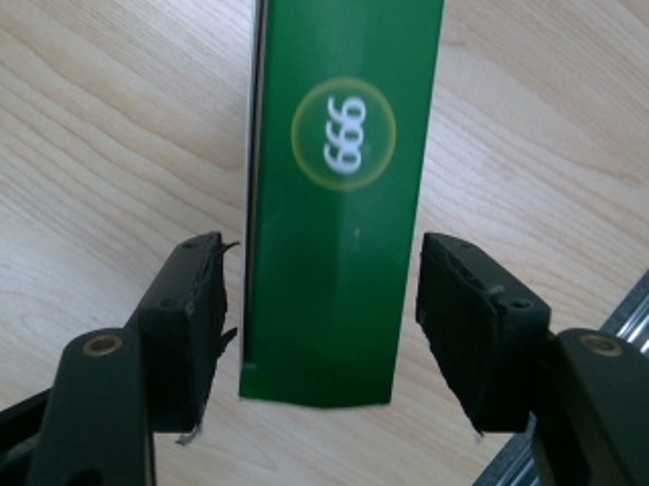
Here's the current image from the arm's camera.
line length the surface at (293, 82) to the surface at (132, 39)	5.7 inches.
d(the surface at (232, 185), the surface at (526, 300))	6.2 inches.
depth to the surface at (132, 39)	7.4 inches.
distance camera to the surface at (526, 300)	3.0 inches.
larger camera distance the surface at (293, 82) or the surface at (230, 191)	The surface at (230, 191).
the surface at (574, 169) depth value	9.0 inches.
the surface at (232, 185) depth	8.1 inches.
